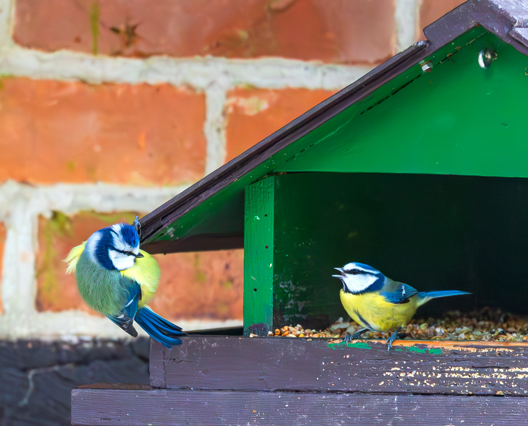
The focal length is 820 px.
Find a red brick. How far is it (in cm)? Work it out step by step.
Location: (177, 281)
Edge pixels: (37, 255), (242, 291)
Span in pixels = √((242 - 37)² + (291 - 255)²) = 208 px
Physical span ≈ 13.8 cm
Depth = focal length × physical span / span in pixels = 820 × 13.8 / 208 = 54.4 cm
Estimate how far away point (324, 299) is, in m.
0.42
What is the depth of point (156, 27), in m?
0.55
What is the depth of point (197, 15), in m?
0.55
